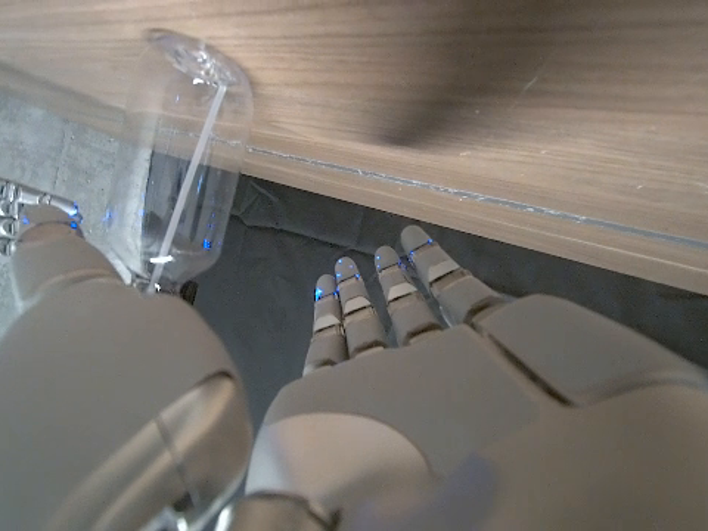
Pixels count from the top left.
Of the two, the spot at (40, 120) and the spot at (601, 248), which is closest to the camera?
the spot at (601, 248)

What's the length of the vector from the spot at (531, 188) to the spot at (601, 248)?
194 mm

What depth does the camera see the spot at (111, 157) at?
840 mm

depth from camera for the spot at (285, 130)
273 mm

